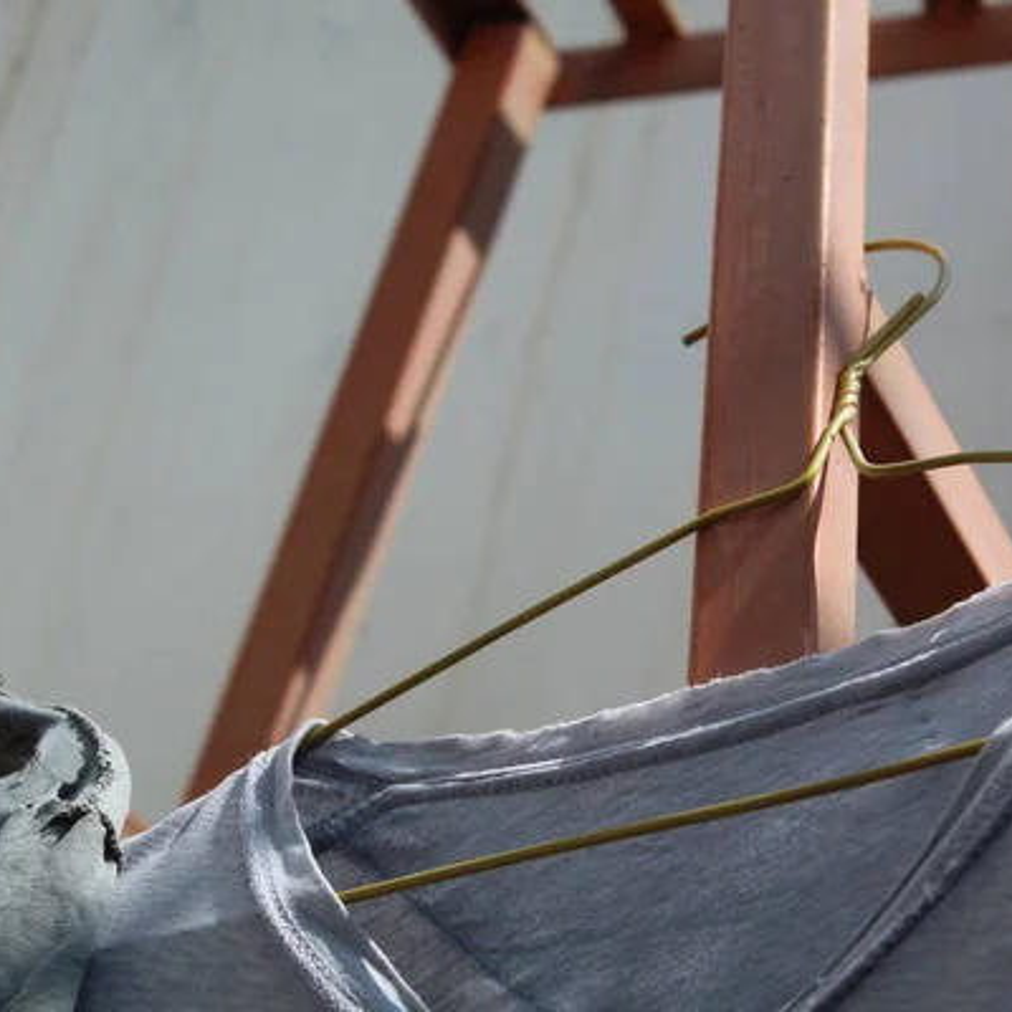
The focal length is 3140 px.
The yellow wire hanger appears at a camera distance of 0.768 m.
The orange metal bar at pixel [380, 398] appears at a camera distance of 1.237 m.
Point [767, 254] appears at a camera distance of 0.824 m.
